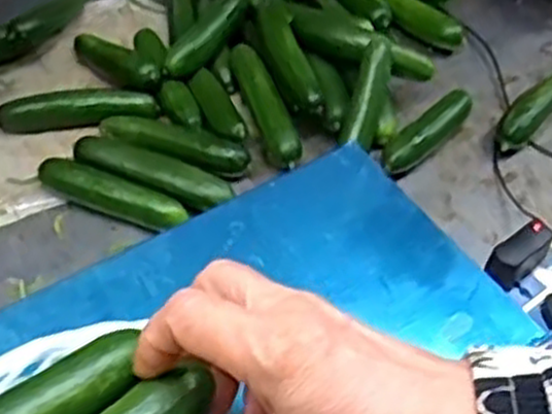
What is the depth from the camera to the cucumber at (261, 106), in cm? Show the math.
Opposite edges: (242, 43), (291, 169)
Real span parallel to the image plane ≈ 12.3 cm
Apparent span = sqrt((291 - 242)^2 + (169 - 43)^2) = 135 px
Focal length ≈ 820 px
Depth = focal length * real span / apparent span = 820 * 12.3 / 135 = 74.7 cm
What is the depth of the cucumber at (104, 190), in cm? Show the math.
Opposite edges: (38, 168), (185, 222)
Real span parallel to the image plane ≈ 13.1 cm
Apparent span = sqrt((185 - 38)^2 + (222 - 168)^2) = 157 px
Depth = focal length * real span / apparent span = 820 * 13.1 / 157 = 68.4 cm
